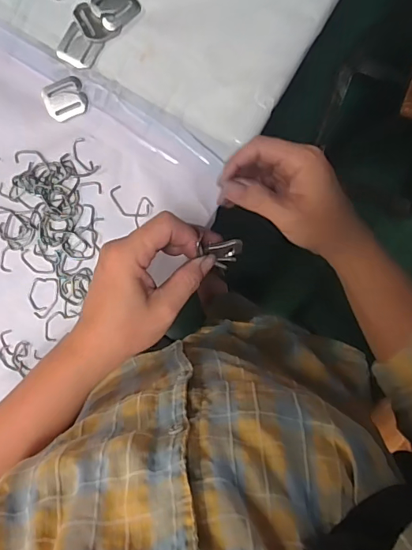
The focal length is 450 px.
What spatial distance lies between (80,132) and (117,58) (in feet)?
0.257

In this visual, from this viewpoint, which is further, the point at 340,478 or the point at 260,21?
the point at 260,21

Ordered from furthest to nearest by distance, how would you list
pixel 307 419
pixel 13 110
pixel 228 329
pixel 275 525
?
pixel 228 329 > pixel 13 110 > pixel 307 419 > pixel 275 525

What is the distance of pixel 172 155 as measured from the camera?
441 mm

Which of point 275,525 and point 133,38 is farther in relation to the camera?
point 133,38

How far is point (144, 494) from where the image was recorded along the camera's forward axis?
0.223 m

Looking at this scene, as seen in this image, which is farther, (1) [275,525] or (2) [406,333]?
(2) [406,333]

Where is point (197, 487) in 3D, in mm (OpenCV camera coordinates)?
(-5, 111, 227)

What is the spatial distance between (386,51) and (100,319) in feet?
3.346

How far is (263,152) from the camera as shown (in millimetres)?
336

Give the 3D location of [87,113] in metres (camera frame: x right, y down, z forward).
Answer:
(-0.116, -0.155, 0.436)

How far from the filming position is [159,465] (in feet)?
0.770

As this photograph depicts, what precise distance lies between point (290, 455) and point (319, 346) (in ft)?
0.810

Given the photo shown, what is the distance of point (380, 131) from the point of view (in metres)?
1.067

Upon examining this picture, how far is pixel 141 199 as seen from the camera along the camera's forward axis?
44.2 centimetres

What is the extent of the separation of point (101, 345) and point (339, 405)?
0.646 ft

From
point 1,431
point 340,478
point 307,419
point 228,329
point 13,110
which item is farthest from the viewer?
point 228,329

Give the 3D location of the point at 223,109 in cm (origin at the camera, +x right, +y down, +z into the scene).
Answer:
(1.6, -15.9, 44.2)

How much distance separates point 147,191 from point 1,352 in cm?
22.0

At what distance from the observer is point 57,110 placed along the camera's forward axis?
1.424 ft

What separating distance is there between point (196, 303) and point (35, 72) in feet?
2.627

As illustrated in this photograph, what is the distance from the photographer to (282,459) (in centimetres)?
24.0

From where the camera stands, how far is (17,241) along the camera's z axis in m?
0.440
